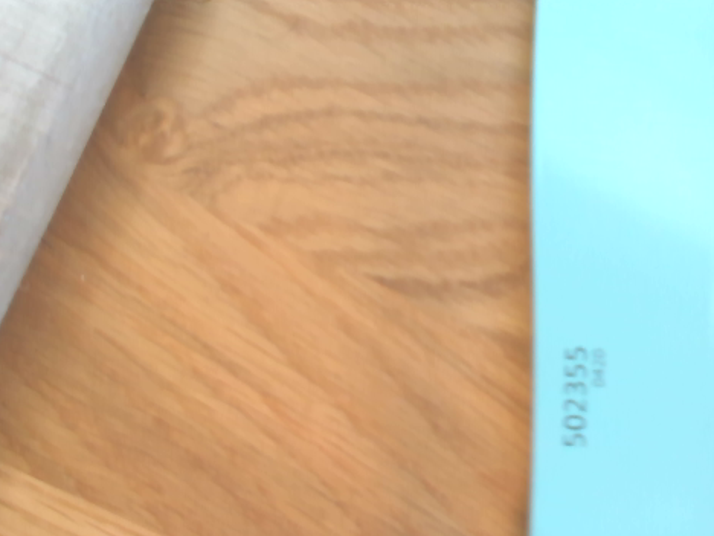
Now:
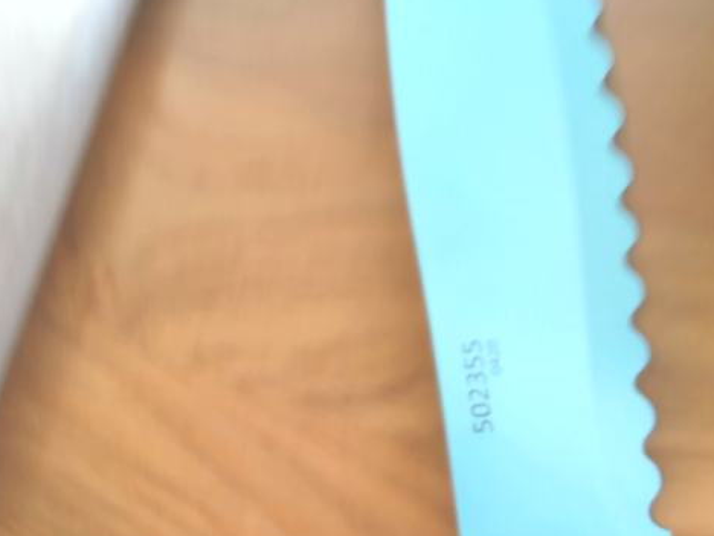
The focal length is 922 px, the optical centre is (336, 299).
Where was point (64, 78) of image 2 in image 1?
out of view
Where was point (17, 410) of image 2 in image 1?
[60, 257]
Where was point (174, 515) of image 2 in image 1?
[233, 396]
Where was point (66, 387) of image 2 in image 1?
[120, 236]
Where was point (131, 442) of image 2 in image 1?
[191, 308]
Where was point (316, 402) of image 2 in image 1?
[410, 285]
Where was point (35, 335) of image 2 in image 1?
[89, 171]
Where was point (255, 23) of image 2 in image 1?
out of view
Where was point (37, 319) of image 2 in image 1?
[92, 154]
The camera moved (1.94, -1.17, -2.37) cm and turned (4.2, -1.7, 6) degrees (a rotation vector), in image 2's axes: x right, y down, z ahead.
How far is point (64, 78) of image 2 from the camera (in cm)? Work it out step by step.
In image 1: out of view, so can't triangulate
Depth by eye ~ 16.2 cm
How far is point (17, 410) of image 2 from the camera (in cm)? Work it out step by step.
In image 1: (60, 257)
Lens distortion: small
Corrected for the turn = (60, 257) rotated by (-4.2, 1.7, -6) degrees = (90, 352)
Disparity in x = 90 - 17 = 73 px
Pixels from centre = 90 - 336 = -246 px
Depth = (focal length * move right - pixels from centre * move ahead) / disparity = (922 * 1.94 - (-246) * (-2.37)) / 73 = (1788.68 - 583.02) / 73 = 1205.66 / 73 = 16.5 cm
